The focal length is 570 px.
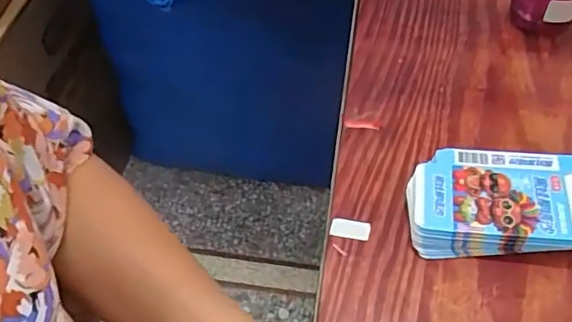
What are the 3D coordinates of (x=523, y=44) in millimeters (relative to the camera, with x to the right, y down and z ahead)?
(258, -126, 607)

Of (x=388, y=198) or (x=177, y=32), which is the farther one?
(x=177, y=32)

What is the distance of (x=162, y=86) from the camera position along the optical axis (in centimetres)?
118.5

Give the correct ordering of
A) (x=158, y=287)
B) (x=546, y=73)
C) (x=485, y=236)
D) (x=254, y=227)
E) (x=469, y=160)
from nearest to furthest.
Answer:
(x=158, y=287) → (x=485, y=236) → (x=469, y=160) → (x=546, y=73) → (x=254, y=227)

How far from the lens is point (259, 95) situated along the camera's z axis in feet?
3.697

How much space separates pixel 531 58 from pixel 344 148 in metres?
0.236

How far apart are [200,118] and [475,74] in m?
0.738

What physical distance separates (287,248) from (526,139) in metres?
0.735

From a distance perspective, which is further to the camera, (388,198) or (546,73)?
(546,73)

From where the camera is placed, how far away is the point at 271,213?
1.261m

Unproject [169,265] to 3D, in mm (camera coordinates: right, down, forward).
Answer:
(-66, 59, 326)

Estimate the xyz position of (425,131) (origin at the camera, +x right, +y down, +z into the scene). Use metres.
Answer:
(0.132, -0.028, 0.533)

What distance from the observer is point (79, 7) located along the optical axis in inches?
47.94

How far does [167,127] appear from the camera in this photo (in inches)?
49.69

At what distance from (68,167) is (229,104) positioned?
0.834 m

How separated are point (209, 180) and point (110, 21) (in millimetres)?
410

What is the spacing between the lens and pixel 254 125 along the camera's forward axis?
3.923 feet

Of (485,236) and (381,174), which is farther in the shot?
(381,174)

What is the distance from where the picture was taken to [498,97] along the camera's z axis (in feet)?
1.869

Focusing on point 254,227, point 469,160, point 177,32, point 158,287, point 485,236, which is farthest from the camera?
point 254,227

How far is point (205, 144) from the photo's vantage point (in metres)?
1.268

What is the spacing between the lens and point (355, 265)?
0.449 meters

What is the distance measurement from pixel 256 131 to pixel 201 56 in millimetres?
199
